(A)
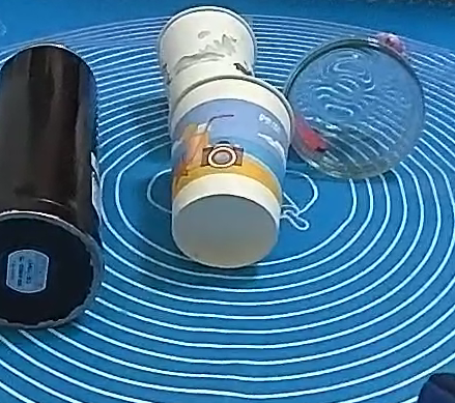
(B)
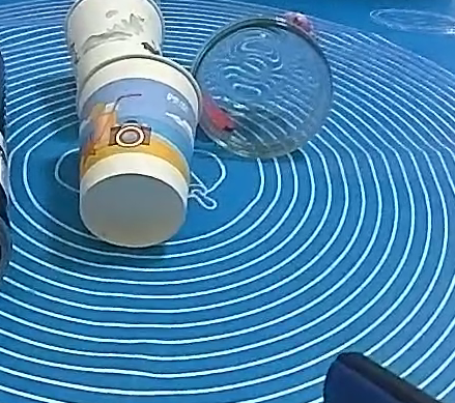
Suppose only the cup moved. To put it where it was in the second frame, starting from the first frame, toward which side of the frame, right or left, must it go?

left

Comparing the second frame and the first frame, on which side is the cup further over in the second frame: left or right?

left

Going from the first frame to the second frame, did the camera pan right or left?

right

